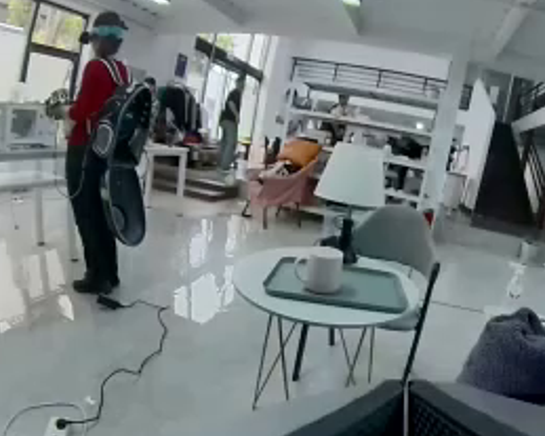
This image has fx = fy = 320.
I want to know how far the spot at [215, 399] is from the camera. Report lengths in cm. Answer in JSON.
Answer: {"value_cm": 121.0}
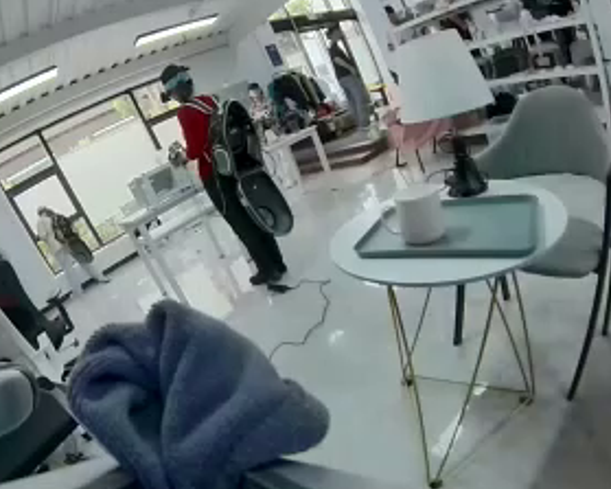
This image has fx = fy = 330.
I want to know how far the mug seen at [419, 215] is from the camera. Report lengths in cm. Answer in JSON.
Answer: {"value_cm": 62.3}
